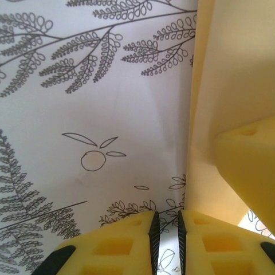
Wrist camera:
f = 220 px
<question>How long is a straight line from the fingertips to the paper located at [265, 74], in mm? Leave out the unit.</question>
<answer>68</answer>
